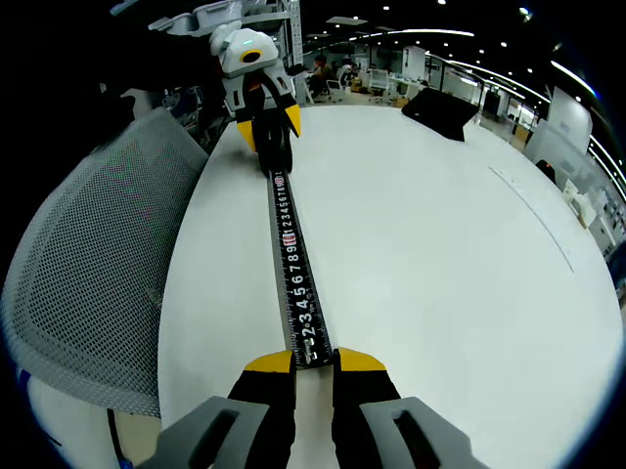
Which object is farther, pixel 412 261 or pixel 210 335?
pixel 412 261

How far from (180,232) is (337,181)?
0.204 m

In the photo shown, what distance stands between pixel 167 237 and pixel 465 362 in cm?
34.7

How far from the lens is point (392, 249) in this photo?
0.589ft

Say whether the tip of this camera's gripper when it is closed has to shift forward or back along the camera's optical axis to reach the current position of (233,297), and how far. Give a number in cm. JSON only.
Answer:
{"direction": "forward", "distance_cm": 3.0}

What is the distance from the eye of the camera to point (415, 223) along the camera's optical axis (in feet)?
0.657

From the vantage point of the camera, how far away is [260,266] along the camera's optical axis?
174mm

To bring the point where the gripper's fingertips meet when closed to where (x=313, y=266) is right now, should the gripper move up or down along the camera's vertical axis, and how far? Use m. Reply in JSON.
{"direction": "up", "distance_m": 0.046}

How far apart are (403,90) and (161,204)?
14.195 ft

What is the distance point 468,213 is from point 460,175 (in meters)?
0.111

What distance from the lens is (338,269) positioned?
169mm

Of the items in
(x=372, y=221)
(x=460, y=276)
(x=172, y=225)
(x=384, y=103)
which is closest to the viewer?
(x=460, y=276)

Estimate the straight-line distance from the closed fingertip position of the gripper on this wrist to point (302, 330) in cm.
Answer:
1.5

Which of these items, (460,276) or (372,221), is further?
(372,221)

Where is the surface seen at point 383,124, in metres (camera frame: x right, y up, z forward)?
(0.164, 0.296, 0.415)

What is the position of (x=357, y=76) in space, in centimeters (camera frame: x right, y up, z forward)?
(78.6, 321.0, 284.3)

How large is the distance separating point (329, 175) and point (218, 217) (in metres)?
0.148

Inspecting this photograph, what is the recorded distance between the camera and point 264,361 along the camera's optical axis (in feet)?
0.281

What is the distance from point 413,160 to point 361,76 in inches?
158.49

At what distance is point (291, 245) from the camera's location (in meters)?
0.175

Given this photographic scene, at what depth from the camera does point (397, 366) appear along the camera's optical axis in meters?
0.116

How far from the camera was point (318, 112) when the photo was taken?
0.484 m

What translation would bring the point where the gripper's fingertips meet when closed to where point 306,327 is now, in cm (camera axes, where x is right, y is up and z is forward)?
(-1.0, 1.0, 0.2)

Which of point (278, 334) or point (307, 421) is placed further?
point (278, 334)

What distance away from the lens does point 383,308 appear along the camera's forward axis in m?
0.145

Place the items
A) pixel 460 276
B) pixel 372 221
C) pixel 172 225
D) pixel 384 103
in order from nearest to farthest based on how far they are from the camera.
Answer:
1. pixel 460 276
2. pixel 372 221
3. pixel 172 225
4. pixel 384 103

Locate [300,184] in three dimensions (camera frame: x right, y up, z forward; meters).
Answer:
(-0.018, 0.079, 0.249)
